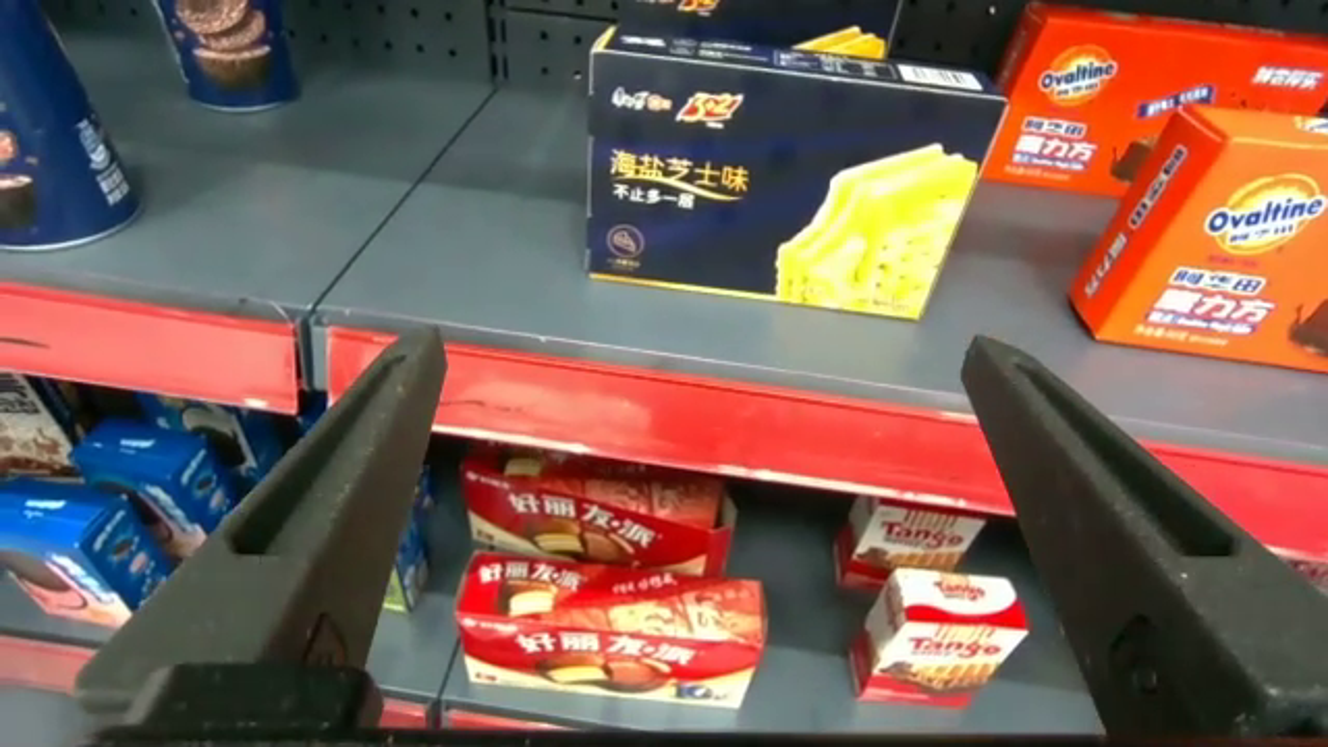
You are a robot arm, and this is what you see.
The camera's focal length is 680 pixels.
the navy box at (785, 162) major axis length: 17 centimetres.
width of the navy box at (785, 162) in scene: 11 centimetres.
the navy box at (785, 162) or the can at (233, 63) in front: The navy box.
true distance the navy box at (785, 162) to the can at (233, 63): 36 centimetres.
